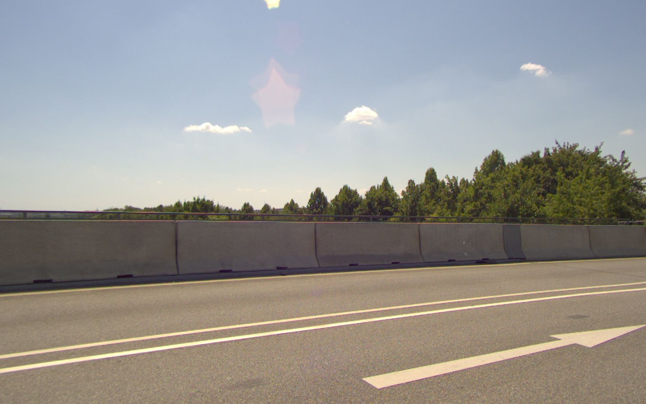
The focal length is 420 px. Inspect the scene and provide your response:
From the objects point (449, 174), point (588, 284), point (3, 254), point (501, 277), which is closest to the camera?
point (3, 254)

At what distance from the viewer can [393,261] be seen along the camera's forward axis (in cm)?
1192

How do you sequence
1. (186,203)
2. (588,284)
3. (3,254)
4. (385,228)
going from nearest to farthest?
(3,254), (588,284), (385,228), (186,203)

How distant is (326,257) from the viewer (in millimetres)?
10958

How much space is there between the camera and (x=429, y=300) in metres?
7.12

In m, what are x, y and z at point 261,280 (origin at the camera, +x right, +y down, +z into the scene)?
(-1.29, 1.56, 8.70)

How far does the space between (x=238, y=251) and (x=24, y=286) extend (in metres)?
4.19

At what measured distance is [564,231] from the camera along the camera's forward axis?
1572cm

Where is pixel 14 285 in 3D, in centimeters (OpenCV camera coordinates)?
(-553, 143, 737)

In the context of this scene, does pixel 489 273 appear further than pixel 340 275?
Yes

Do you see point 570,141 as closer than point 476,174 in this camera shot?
Yes

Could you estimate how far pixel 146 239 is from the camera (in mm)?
8803

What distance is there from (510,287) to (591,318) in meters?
2.38

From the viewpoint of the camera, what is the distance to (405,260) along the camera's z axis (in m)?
12.2

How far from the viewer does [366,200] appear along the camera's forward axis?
63070mm

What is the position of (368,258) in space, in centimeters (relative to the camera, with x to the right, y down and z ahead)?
(122, 148, 1159)

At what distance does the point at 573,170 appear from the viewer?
30423 mm

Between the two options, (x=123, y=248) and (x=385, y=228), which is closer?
(x=123, y=248)

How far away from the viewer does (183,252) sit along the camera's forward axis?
9.17 metres

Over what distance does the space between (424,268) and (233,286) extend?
5.33 m

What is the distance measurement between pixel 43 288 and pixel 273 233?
4929 millimetres

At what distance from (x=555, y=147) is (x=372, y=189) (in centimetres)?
3564

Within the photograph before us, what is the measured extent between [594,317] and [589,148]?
2976 cm
